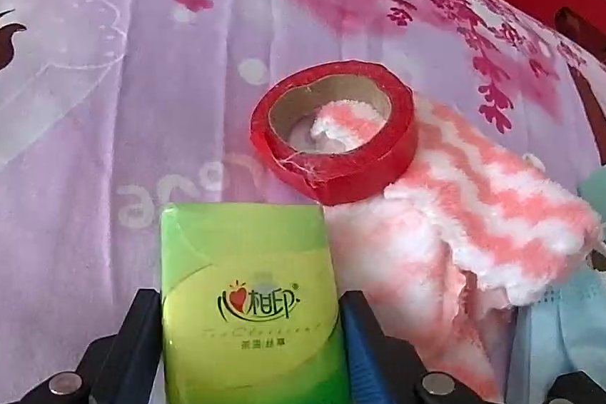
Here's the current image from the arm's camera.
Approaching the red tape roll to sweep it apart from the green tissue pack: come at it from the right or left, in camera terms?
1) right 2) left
2
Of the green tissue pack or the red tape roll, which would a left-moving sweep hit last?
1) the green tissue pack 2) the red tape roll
1
